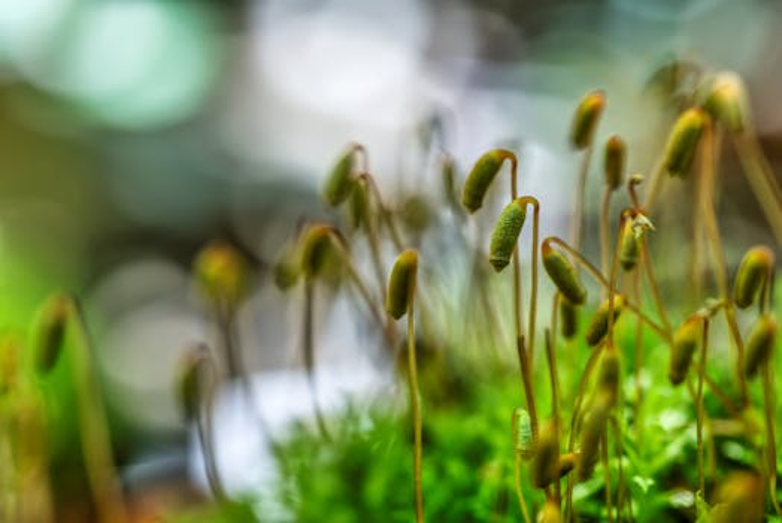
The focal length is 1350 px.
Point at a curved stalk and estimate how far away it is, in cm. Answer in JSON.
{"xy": [606, 286], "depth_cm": 5.5}
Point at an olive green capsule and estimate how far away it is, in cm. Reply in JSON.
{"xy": [593, 435], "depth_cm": 4.8}
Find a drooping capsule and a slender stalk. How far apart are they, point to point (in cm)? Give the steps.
Drooping capsule: pixel (506, 233), depth ≈ 5.1 cm
Slender stalk: pixel (720, 254), depth ≈ 6.6 cm
Difference in the image plane ≈ 1.2 cm
Depth difference = 6.6 − 5.1 = 1.5 cm
Total distance = √(difference in the image plane² + depth difference²) = √(1.2² + 1.5²) = 1.9 cm
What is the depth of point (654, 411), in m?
0.064
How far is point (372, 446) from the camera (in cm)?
7.1
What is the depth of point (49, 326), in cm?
7.0
